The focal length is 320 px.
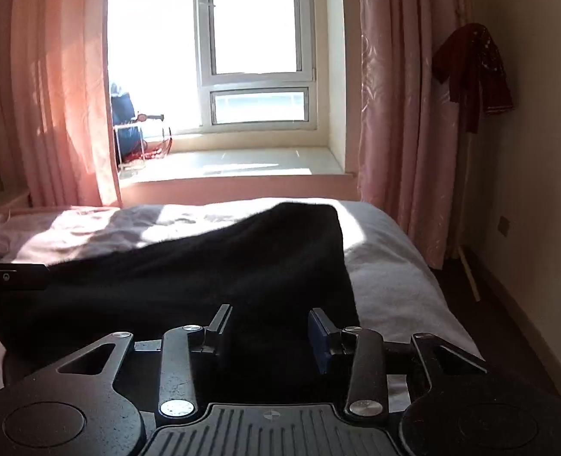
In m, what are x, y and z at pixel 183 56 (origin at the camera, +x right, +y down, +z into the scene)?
(-0.618, -1.116, 1.806)

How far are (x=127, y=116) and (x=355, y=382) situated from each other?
6.716ft

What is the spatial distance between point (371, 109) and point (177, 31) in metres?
1.379

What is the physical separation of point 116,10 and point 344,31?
1.553 metres

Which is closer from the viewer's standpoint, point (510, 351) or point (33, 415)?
point (33, 415)

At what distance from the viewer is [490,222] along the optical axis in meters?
1.412

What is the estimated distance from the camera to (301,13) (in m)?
1.759

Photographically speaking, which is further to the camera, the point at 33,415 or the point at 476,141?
the point at 476,141

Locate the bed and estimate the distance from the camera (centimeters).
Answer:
(393, 285), 50.3 centimeters

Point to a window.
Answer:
[255, 70]

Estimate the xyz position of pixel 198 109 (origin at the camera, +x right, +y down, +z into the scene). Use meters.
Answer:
(-0.535, -0.789, 1.987)

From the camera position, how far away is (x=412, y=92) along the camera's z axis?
1.205 meters

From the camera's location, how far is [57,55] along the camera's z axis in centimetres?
116.1

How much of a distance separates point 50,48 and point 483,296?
8.205 ft

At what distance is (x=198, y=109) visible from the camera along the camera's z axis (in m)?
1.990

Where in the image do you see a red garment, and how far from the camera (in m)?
(475, 65), 1.044 m

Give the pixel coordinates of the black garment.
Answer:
(207, 276)

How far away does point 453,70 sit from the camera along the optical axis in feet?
3.570

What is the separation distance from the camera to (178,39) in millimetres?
1756

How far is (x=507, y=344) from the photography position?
3.459 feet

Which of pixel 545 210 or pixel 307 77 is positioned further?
pixel 307 77
